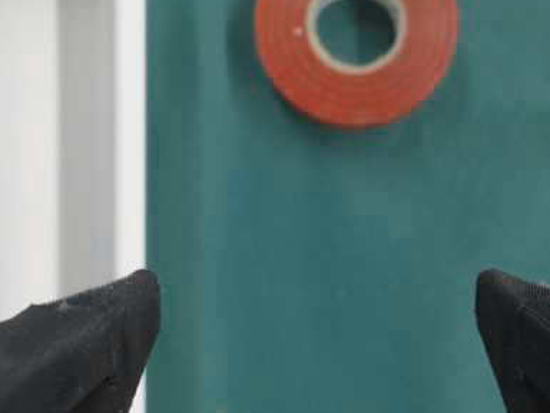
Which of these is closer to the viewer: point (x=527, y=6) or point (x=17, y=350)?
point (x=17, y=350)
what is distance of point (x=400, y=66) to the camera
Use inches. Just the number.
13.2
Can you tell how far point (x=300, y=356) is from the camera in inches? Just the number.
13.7
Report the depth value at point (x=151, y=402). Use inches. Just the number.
13.8
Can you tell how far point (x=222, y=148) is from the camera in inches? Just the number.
14.0
